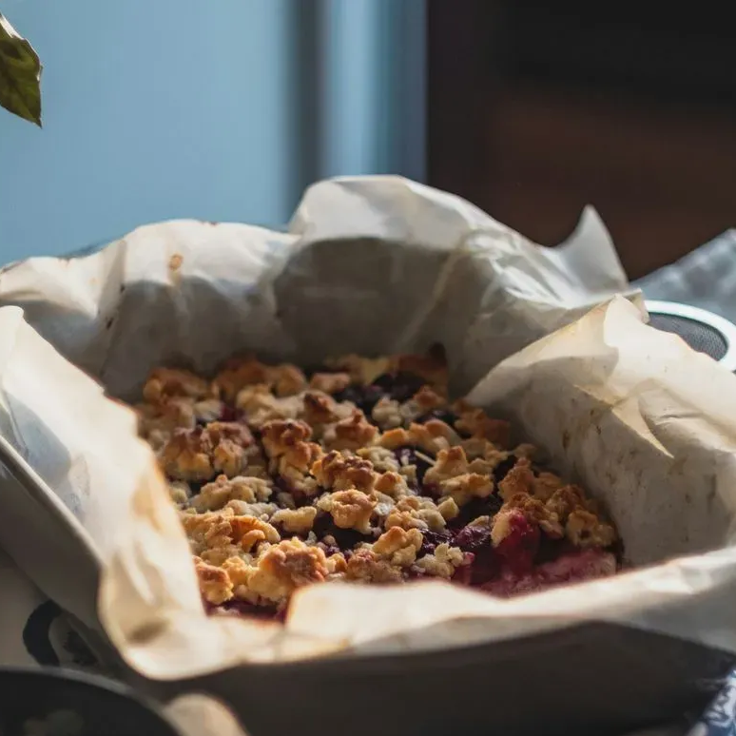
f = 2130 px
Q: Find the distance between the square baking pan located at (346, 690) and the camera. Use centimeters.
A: 63.4 cm.
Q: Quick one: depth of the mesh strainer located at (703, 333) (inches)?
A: 35.7 in.
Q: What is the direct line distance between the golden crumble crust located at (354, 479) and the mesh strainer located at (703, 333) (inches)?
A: 6.7 in.
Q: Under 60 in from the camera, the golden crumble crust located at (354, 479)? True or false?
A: True.
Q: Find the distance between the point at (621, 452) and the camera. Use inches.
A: 32.2 in.
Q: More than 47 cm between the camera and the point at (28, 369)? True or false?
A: True.
